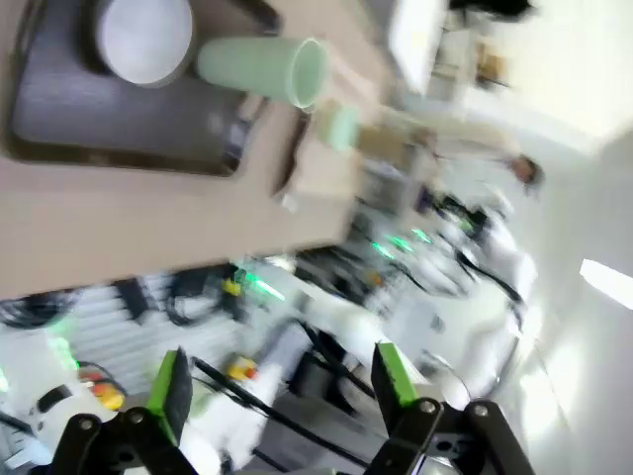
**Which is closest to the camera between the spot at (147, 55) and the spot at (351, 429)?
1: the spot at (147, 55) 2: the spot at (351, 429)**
1

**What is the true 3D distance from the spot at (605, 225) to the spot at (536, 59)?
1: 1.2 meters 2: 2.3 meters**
2

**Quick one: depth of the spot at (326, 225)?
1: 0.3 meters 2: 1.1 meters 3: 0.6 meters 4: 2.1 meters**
2

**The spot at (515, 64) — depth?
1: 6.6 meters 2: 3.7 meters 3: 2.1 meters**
2

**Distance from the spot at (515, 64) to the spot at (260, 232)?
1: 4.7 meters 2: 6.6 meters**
1

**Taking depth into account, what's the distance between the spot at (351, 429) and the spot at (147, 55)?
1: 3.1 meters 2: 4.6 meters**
2

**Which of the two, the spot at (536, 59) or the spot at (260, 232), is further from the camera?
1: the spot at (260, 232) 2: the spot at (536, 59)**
2

